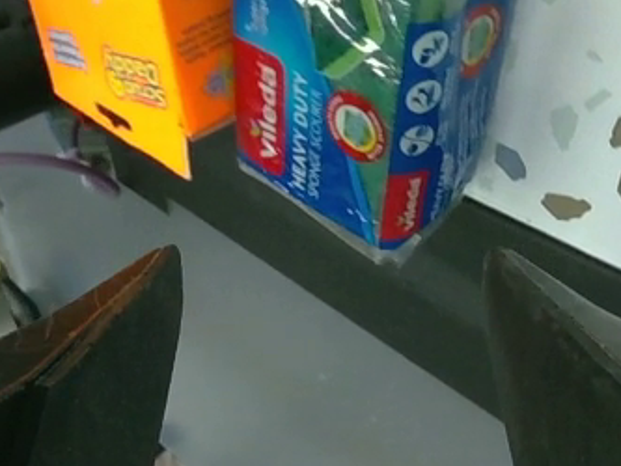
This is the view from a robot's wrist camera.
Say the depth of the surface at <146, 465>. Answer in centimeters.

12.6

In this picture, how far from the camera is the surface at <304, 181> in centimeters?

26.8

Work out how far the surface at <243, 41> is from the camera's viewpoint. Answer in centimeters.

24.9

